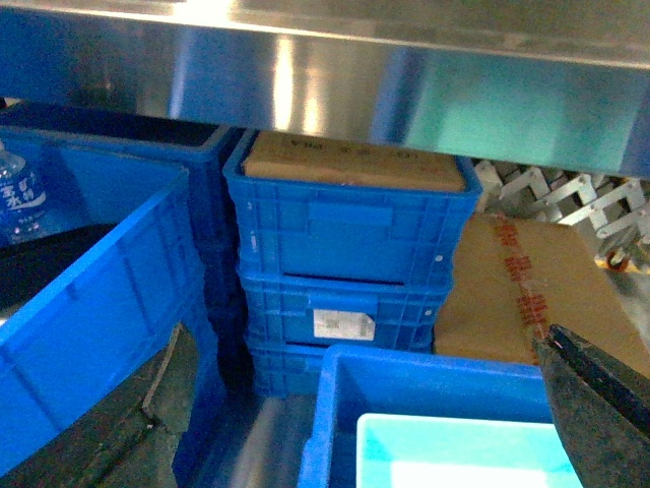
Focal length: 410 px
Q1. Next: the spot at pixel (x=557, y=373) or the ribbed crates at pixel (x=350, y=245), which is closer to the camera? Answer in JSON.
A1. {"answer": "spot at pixel (x=557, y=373)"}

